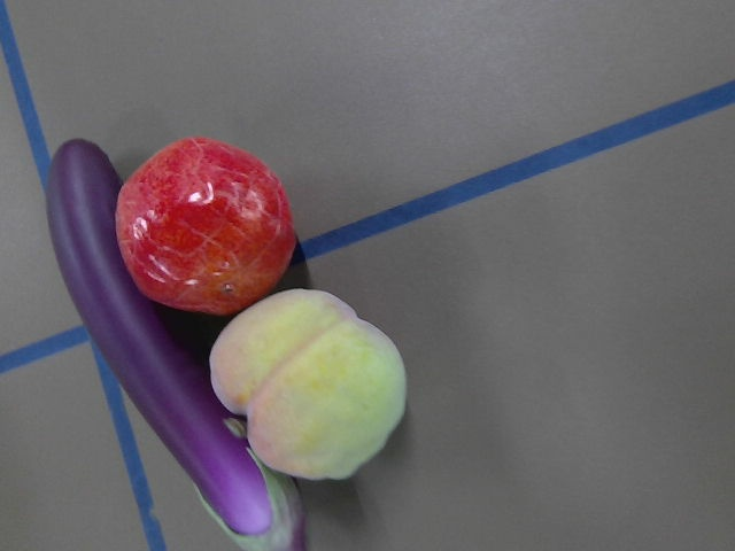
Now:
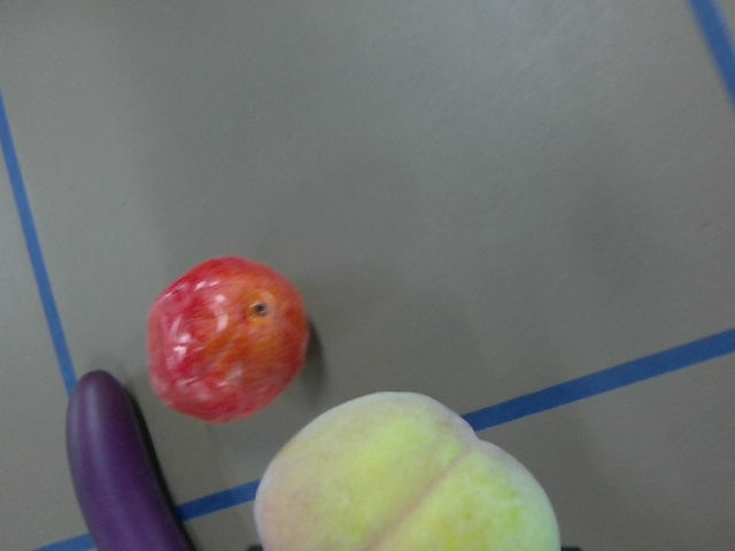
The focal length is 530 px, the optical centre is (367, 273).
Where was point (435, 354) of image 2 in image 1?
[424, 142]
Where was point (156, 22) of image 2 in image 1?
out of view
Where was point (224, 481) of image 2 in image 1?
hidden
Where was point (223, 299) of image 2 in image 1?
moved
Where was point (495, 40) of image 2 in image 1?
out of view
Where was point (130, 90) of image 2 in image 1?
out of view
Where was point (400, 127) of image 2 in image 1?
out of view
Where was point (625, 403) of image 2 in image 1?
[606, 181]
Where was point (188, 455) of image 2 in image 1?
hidden
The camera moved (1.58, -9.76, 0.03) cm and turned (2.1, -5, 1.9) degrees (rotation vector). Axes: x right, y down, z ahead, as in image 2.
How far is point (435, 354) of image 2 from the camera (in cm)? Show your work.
Same point in image 1: (424, 142)
Lens distortion: small
Without the rotation = (424, 142) rotated by (-2.1, 5, -1.9) degrees = (467, 158)
Shift in y = 158 - 354 = -196 px
Pixels from centre = 158 - 273 = -115 px
Depth = (focal length · move down - pixels from centre · move ahead) / shift = (530 · (-9.76) - (-115) · 0.03) / (-196) = (-5172.8 - (-3.45)) / (-196) = -5169.35 / (-196) = 26.4 cm
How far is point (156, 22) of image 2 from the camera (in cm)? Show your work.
Same point in image 1: out of view, so can't triangulate
Estimated depth ≈ 32.0 cm
